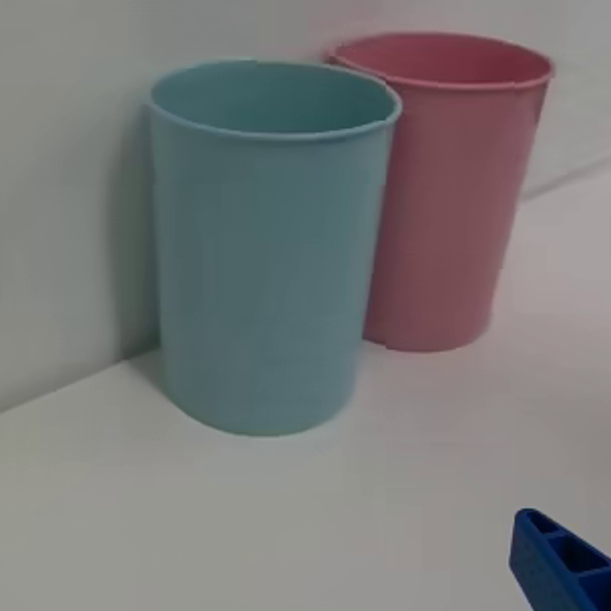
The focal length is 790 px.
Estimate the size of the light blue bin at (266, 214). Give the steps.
True size ≈ 26.3 cm
Edges: (219, 427), (283, 62)
Apparent size = sqrt((283 - 219)^2 + (427 - 62)^2) = 371 px
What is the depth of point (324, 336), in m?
0.53
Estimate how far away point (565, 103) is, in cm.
87.0
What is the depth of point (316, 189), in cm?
46.0
